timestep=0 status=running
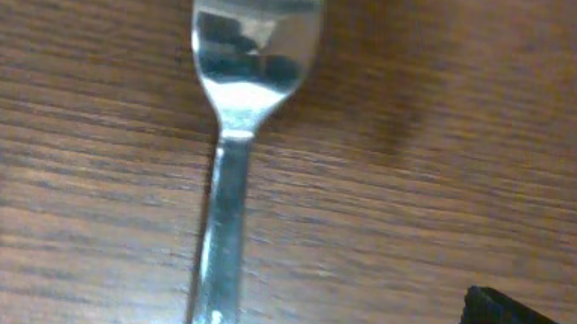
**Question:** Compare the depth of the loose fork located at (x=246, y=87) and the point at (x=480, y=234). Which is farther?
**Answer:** the point at (x=480, y=234)

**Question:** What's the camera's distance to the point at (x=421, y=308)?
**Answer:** 14 cm

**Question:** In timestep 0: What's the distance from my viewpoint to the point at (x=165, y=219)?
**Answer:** 12 cm

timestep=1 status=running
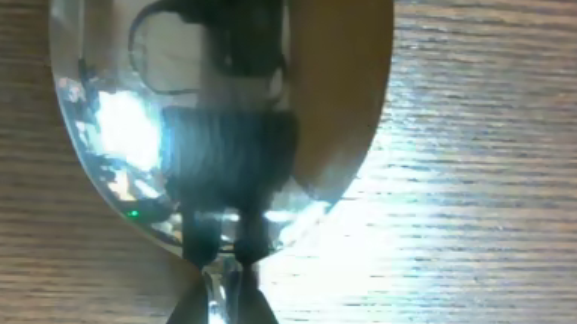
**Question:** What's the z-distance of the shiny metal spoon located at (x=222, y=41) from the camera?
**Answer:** 6 cm

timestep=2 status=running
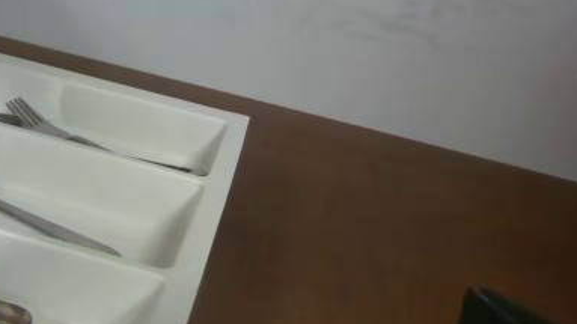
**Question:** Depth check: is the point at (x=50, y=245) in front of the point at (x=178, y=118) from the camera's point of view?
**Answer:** yes

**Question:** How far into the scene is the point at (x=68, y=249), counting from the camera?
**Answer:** 26 cm

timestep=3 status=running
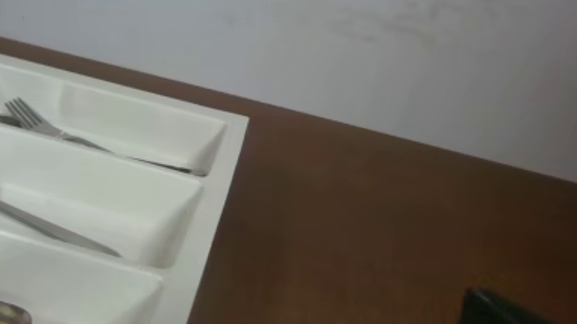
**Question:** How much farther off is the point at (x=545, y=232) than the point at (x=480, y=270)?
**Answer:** 9 cm

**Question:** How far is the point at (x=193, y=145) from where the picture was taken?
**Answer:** 46 cm

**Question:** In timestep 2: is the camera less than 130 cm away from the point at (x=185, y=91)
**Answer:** yes

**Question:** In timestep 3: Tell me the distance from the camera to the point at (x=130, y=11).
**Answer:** 58 cm

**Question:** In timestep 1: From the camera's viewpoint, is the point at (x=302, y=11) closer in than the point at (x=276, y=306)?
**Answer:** yes

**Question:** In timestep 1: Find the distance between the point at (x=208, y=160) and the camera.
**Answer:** 7 cm

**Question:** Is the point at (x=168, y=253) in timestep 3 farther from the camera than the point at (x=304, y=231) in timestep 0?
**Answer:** yes

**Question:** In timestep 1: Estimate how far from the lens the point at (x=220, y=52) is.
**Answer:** 6 cm

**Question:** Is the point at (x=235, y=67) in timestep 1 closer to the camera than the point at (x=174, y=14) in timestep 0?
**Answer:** yes

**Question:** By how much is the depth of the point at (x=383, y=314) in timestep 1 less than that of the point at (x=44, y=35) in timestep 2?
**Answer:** 50 cm

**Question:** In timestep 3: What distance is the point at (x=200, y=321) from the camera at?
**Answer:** 31 cm

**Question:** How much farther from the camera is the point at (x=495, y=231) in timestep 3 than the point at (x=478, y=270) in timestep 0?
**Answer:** 37 cm

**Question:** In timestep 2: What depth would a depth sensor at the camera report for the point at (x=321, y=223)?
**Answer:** 44 cm

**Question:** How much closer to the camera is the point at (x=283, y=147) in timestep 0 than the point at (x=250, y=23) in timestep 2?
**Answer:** 47 cm

